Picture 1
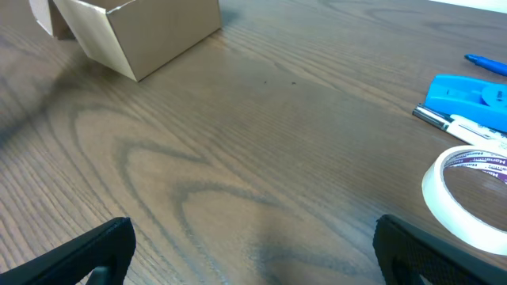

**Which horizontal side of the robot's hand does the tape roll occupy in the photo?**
right

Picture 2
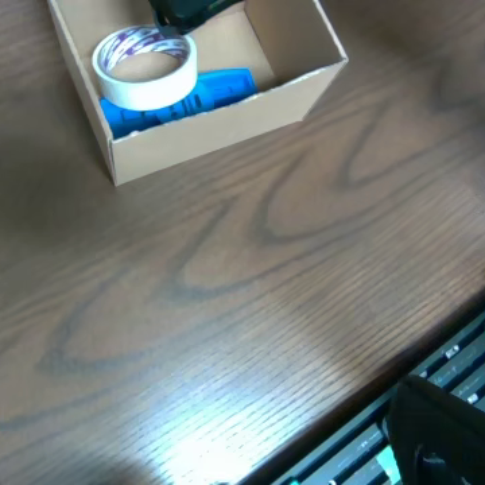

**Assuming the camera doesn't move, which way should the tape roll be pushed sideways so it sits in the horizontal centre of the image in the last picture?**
right

